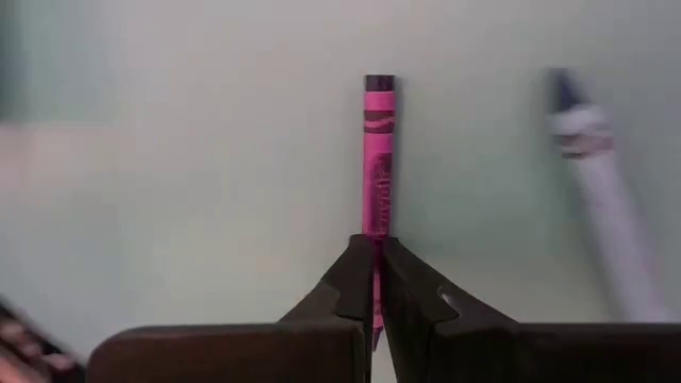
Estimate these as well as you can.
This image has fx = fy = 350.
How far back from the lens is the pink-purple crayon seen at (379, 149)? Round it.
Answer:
9 cm.
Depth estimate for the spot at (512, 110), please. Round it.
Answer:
8 cm.
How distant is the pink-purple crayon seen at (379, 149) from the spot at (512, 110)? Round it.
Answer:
3 cm.
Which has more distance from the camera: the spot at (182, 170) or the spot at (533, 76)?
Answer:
The spot at (182, 170).
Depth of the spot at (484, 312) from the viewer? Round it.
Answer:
6 cm.
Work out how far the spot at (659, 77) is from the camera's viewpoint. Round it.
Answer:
7 cm.
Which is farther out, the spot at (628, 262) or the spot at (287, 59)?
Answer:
The spot at (287, 59).
